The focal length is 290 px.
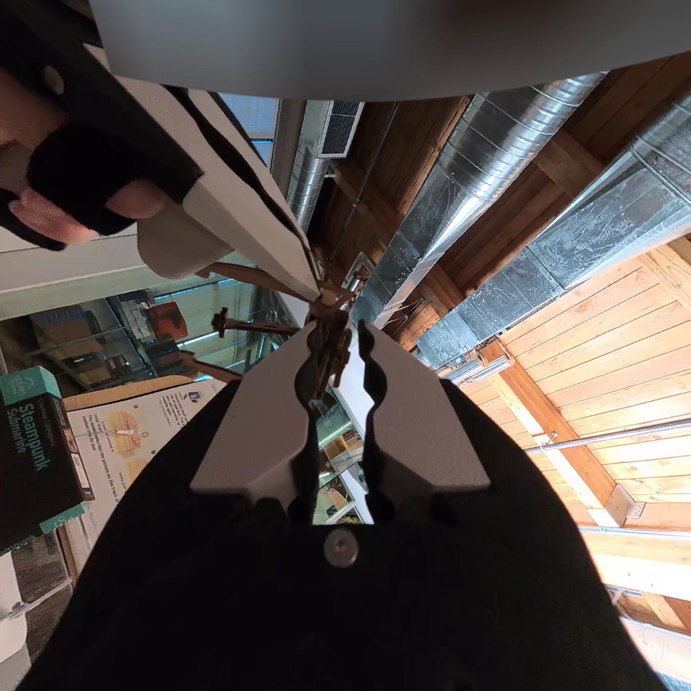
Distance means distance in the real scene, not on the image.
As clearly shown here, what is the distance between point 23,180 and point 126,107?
7.9cm

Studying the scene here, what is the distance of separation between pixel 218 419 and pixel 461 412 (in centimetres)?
6.8

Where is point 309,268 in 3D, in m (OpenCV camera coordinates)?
(-0.016, -0.035, 0.132)

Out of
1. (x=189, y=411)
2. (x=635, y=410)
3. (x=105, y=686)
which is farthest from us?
(x=635, y=410)

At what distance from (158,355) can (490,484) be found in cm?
480.3

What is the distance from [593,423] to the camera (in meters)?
2.252

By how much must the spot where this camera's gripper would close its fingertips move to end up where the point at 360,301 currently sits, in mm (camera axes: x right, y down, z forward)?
(152, -424, 2698)

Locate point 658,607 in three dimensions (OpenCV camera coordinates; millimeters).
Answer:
(2125, 1781, 1969)

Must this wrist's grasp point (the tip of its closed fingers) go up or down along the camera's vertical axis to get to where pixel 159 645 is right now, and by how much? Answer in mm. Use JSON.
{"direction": "down", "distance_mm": 55}

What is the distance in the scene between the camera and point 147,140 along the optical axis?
0.084m

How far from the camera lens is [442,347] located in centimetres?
234.4

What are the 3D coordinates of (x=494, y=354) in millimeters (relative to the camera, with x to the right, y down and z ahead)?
(1192, 70, 2316)

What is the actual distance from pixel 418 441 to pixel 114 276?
385.2cm

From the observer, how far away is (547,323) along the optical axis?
7.314 feet

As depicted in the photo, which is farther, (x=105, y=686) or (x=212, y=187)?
(x=212, y=187)

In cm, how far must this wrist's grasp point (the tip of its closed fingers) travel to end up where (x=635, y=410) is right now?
276.7

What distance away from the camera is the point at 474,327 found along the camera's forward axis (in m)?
2.050

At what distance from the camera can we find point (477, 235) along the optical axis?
243.5 centimetres

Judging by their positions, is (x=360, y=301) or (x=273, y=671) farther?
(x=360, y=301)

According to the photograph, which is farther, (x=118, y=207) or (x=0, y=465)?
(x=0, y=465)

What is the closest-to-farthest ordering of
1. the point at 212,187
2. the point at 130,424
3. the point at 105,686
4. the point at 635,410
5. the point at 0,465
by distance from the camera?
the point at 105,686
the point at 212,187
the point at 0,465
the point at 130,424
the point at 635,410

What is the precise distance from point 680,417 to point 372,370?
9.082ft

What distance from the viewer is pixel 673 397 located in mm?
1826

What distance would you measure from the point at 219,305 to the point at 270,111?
302.3 centimetres

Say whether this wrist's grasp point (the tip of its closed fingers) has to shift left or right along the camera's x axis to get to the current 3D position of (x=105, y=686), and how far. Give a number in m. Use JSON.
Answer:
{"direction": "left", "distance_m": 0.029}

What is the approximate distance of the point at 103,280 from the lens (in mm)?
2955

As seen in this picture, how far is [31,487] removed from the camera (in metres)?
0.328
